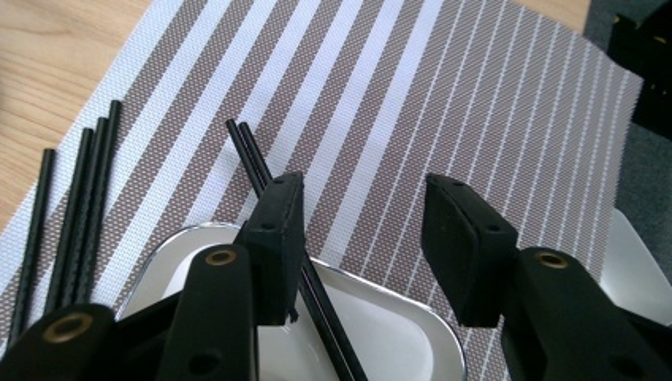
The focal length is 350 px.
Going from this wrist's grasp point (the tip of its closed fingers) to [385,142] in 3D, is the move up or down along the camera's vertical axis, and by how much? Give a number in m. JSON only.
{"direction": "up", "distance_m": 0.033}

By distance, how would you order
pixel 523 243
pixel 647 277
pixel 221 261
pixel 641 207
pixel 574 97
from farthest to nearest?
pixel 641 207 → pixel 647 277 → pixel 574 97 → pixel 523 243 → pixel 221 261

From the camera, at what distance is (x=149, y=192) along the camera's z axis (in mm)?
170

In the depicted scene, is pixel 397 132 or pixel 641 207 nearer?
pixel 397 132

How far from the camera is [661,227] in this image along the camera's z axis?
0.94 m

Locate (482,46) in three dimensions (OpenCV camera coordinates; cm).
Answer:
(9.2, -8.9, 21.3)

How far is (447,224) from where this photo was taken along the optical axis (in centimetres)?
8.7

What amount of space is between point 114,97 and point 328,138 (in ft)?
0.37

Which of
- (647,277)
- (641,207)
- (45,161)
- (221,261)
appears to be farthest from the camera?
(641,207)

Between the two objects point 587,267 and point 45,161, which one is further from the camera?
point 587,267

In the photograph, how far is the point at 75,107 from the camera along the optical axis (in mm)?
173

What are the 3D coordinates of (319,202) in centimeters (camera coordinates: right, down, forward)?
(-0.8, 0.6, 18.0)

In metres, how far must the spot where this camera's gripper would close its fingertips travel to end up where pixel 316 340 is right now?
0.09

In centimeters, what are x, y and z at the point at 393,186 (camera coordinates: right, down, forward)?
(3.2, -0.2, 18.7)

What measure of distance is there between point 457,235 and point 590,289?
27 mm

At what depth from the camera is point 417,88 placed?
20.1cm

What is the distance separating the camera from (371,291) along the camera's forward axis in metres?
0.16

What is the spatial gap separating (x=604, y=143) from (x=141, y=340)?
0.874 feet

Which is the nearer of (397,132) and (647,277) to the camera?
(397,132)

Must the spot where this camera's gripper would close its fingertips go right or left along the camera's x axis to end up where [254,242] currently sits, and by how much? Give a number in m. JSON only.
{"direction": "left", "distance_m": 0.026}

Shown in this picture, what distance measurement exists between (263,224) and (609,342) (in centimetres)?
6.4

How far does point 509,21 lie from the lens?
0.22m

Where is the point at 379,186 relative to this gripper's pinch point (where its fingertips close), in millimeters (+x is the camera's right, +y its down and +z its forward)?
(15, -9, 74)

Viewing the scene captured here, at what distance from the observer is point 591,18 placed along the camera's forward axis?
1.02 m

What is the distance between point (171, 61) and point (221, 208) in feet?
0.28

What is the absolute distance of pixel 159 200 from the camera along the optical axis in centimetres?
17.0
